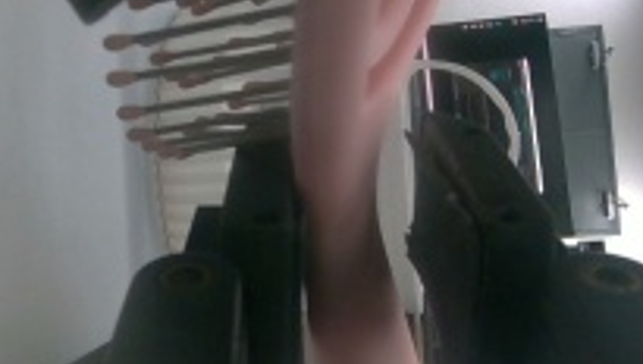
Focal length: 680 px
Estimate the camera's range to the surface at (472, 324).
Around 7.4 cm
Is the surface at (472, 177) farther from the camera than the surface at (581, 42), or is it the other way around?
The surface at (581, 42)
how far apart the surface at (280, 214) and the surface at (472, 177)
Around 2.3 cm
For the surface at (136, 158) and the surface at (280, 214), whose distance to the camera is larger?
The surface at (136, 158)
Is the surface at (327, 51) or is the surface at (481, 23) the farther one from the camera?
The surface at (481, 23)
